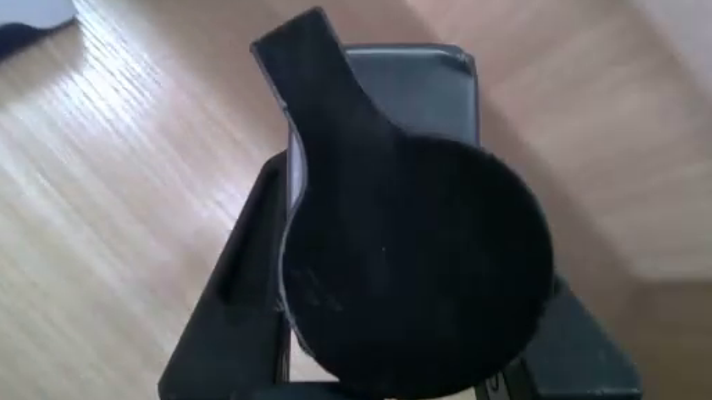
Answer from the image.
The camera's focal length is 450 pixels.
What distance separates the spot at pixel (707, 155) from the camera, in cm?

36.0

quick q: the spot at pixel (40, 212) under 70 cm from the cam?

yes

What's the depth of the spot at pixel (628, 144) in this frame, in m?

0.393

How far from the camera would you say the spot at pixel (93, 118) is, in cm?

29.9

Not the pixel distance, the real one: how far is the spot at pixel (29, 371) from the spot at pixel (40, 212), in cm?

9.8

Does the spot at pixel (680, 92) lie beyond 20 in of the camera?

no

